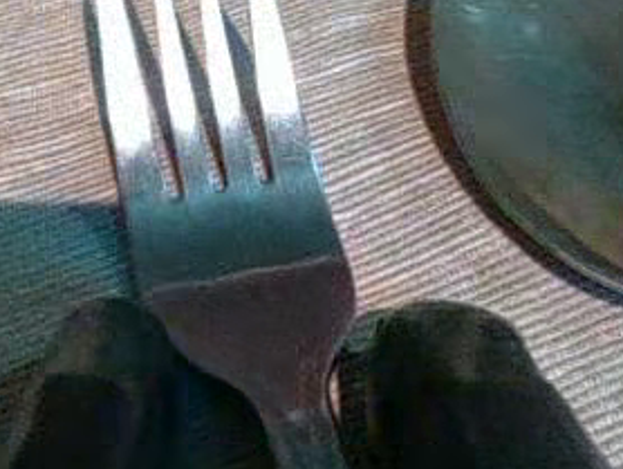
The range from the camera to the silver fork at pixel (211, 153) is 0.121 metres.
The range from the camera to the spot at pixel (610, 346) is 0.107 metres.
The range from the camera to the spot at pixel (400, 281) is 0.111 metres.
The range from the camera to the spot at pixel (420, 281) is 0.111 metres.
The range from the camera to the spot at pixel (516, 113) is 0.122 metres.
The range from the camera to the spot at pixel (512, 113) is 0.122 metres.
